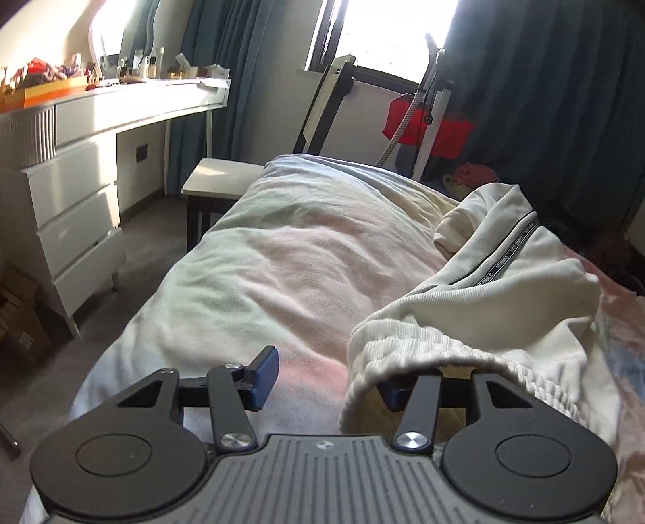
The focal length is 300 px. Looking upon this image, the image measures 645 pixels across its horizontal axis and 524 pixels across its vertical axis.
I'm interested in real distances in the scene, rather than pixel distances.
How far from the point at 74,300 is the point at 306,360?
3.295 ft

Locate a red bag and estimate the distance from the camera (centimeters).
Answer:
[451,138], 110.4 centimeters

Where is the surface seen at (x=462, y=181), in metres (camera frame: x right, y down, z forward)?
(0.672, -0.477, 1.318)

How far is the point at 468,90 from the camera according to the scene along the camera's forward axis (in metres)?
1.27

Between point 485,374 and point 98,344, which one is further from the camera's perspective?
point 98,344

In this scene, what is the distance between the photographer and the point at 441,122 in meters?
1.00

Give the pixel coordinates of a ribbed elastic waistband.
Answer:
(463, 355)

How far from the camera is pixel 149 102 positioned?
0.82m

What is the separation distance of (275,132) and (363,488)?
1888 mm

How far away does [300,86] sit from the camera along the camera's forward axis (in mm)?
1499

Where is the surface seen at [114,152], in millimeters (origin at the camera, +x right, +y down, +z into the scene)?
(-713, -426, 761)

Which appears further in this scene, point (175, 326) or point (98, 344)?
point (98, 344)

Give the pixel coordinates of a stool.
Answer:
(222, 177)

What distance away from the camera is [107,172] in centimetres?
76.4

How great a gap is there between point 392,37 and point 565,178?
134.4 centimetres

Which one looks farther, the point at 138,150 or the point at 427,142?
the point at 138,150

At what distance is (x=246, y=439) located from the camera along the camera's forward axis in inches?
2.41

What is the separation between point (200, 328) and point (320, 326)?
9.5 centimetres

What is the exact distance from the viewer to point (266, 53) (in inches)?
55.02

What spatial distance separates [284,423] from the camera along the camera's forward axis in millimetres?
159
